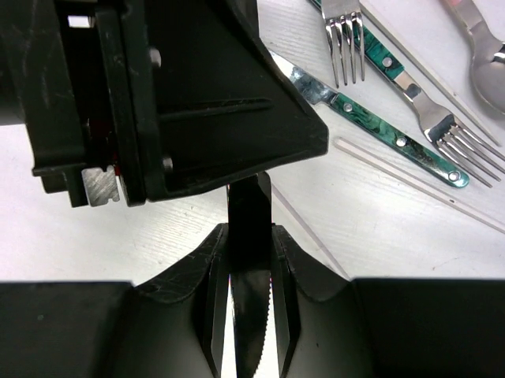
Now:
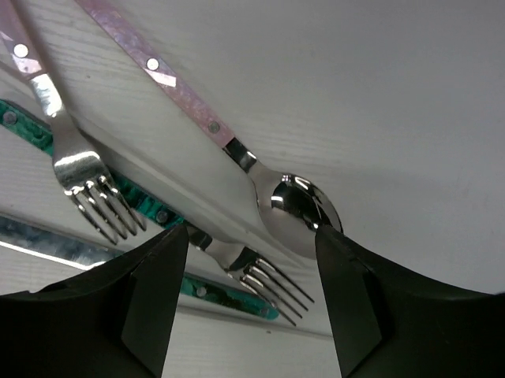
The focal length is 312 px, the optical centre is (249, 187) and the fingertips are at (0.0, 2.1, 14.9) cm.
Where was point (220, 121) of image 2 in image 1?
out of view
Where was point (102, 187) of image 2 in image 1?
[350, 21]
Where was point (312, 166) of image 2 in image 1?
out of view
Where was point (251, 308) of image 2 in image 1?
[443, 168]
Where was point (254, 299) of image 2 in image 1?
[446, 164]
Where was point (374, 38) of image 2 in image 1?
out of view
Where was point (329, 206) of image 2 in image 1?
out of view
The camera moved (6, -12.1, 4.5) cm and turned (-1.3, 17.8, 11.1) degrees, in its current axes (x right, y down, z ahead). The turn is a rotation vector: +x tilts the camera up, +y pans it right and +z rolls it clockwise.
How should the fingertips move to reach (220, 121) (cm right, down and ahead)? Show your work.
Match in image 1: out of view, so can't triangulate
Depth by eye ≈ 18.7 cm
Right of the camera = (x - centre x) × depth / focal length = (220 - 249) × 18.7 / 312 = -1.7 cm
Down from the camera = (y - centre y) × depth / focal length = (121 - 187) × 18.7 / 312 = -4.0 cm
Offset = (right, down, depth) - fingertips = (-1.7, -4.0, 18.7) - (0.0, 2.1, 14.9) = (-1.7, -6.1, 3.8) cm
Is that point where the fingertips would close? no
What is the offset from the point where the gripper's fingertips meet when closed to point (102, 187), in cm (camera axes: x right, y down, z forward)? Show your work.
Match in image 1: (350, 21)
Lens distortion: small
Corrected for the turn = (350, 21) rotated by (1.3, -17.8, -11.1) degrees = (218, 11)
Shift in y = 11 - 187 = -176 px
Pixels from centre = 11 - 187 = -176 px
Depth = (focal length × move down - pixels from centre × move ahead) / shift = (312 × (-12.1) - (-176) × 4.5) / (-176) = (-3775.2 - (-792)) / (-176) = -2983.2 / (-176) = 16.9 cm
Right of the camera = (x - centre x) × depth / focal length = (102 - 249) × 16.9 / 312 = -8.0 cm
Down from the camera = (y - centre y) × depth / focal length = (187 - 187) × 16.9 / 312 = 0.0 cm
Offset = (right, down, depth) - fingertips = (-8.0, 0.0, 16.9) - (0.0, 2.1, 14.9) = (-8.0, -2.1, 2.0) cm
Is that point where the fingertips would close? no
